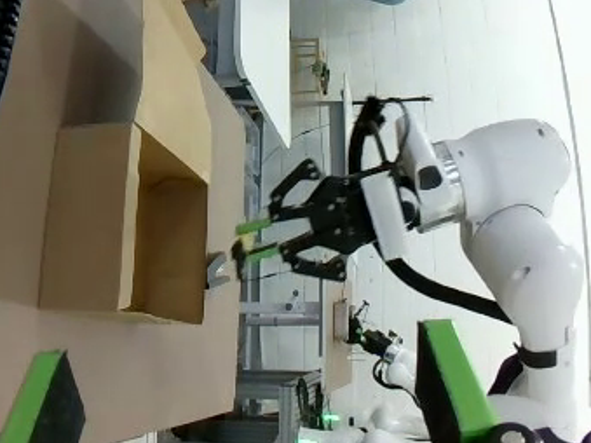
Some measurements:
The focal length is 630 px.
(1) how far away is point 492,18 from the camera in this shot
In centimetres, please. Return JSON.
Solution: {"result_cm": 448.8}
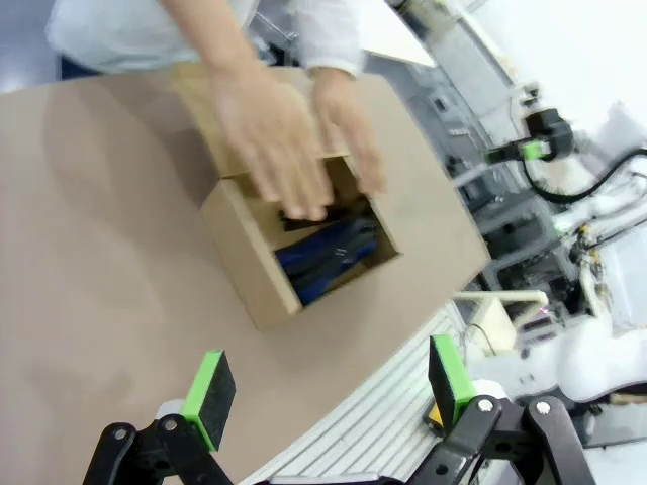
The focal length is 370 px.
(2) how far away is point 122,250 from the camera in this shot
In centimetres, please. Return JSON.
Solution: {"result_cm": 39.1}
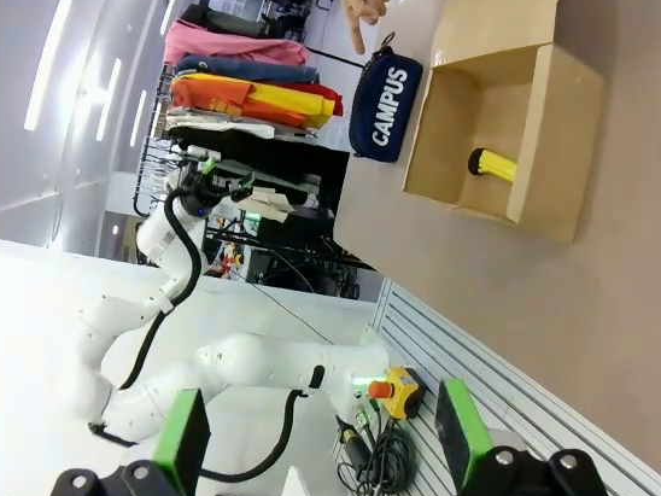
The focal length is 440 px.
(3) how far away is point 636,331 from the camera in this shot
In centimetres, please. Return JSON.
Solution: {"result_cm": 30.7}
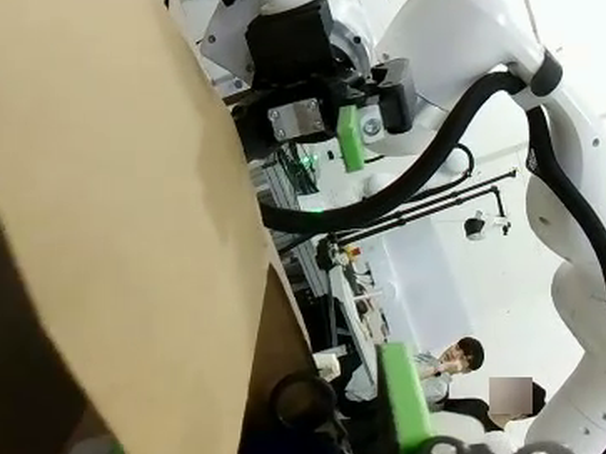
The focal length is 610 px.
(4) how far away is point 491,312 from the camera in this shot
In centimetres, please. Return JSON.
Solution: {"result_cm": 391.3}
